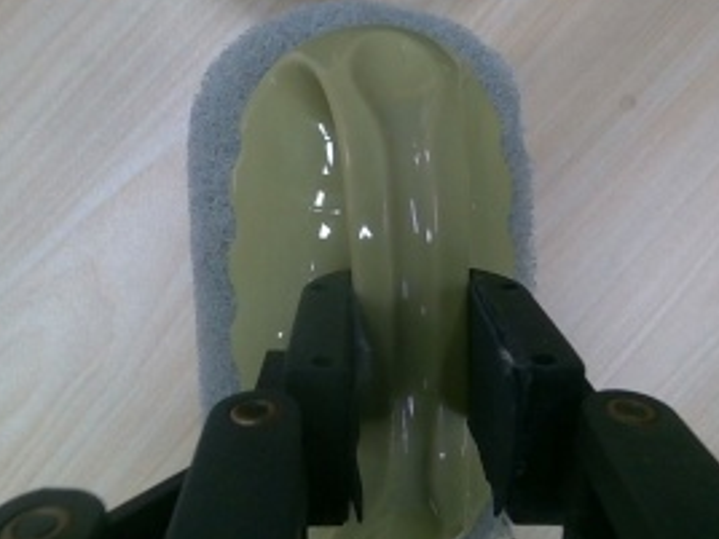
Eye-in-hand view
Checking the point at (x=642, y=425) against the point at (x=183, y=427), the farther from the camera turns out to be the point at (x=183, y=427).
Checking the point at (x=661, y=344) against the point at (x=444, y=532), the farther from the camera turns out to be the point at (x=661, y=344).
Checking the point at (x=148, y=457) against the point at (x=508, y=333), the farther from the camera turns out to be the point at (x=148, y=457).
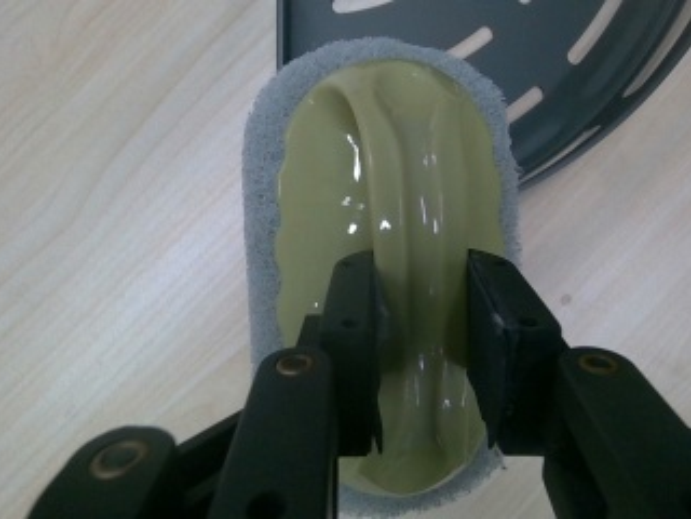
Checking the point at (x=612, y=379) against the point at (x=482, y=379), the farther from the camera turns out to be the point at (x=482, y=379).
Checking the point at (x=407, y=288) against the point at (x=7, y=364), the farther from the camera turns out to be the point at (x=7, y=364).
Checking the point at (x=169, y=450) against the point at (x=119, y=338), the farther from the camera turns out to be the point at (x=119, y=338).
